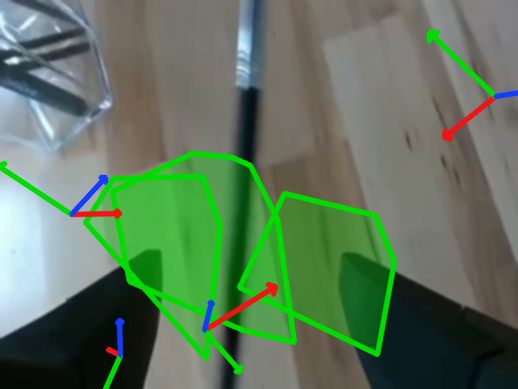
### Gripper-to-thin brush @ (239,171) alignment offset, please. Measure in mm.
2 millimeters to the left, 2 millimeters up

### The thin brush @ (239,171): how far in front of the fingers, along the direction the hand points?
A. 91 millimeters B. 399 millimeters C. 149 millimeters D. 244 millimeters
A.

